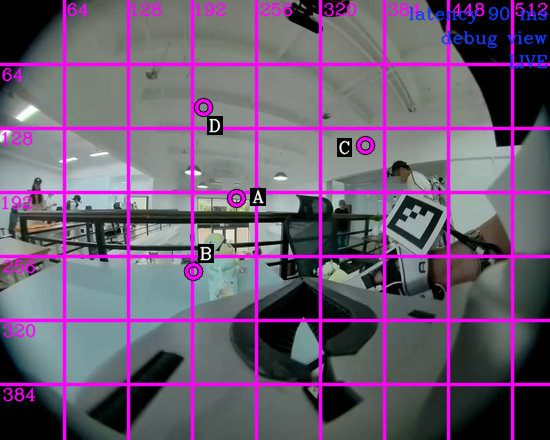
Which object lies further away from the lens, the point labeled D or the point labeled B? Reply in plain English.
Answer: I'd go with the point labeled D.
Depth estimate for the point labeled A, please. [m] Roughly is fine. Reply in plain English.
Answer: Roughly 6.5 meters from the viewpoint.
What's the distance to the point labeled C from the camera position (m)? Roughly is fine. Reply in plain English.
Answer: Close to 3.0 meters.
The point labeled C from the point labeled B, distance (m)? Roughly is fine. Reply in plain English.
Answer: Estimated: 4.6 meters.
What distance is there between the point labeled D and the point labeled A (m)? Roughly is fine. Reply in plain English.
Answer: Close to 4.4 meters.
